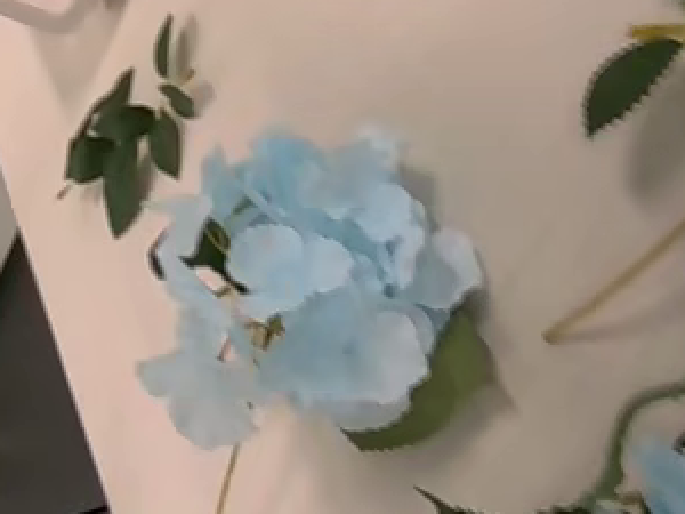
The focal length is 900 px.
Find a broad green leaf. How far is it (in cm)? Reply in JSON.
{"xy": [619, 85], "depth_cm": 29.6}
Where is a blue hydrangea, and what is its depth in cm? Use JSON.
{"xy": [341, 288], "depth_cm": 35.1}
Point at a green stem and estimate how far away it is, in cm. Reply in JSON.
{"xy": [619, 435], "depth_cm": 30.5}
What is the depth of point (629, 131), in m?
0.32
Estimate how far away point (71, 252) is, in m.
0.74
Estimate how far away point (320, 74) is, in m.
0.49
